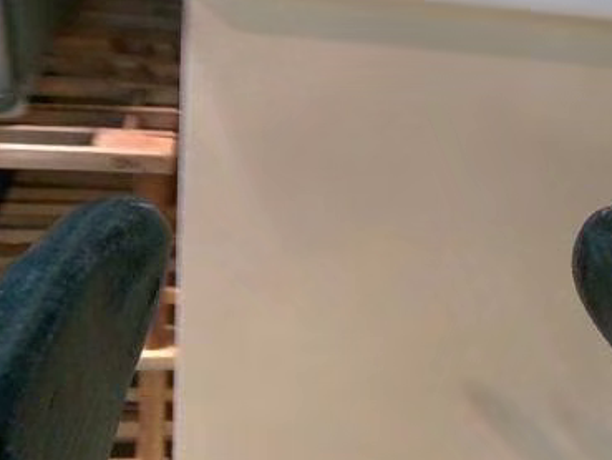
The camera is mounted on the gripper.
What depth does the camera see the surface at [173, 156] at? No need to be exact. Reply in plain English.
The surface at [173, 156] sits 43 cm from the camera.
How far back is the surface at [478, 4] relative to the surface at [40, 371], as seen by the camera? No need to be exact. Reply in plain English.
The additional distance from the camera to the surface at [478, 4], beyond the surface at [40, 371], is 28 cm.
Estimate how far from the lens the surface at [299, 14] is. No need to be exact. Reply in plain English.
The estimated depth of the surface at [299, 14] from the camera is 34 cm.
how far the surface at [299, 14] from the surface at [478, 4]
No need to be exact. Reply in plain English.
In the real scene, the surface at [299, 14] and the surface at [478, 4] are separated by 9 cm, point to point.
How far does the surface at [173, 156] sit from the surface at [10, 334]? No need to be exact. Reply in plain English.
In the real scene, the surface at [10, 334] and the surface at [173, 156] are separated by 37 cm, point to point.
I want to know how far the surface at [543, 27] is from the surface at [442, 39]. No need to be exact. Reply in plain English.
The surface at [543, 27] and the surface at [442, 39] sit about 6 cm from each other.
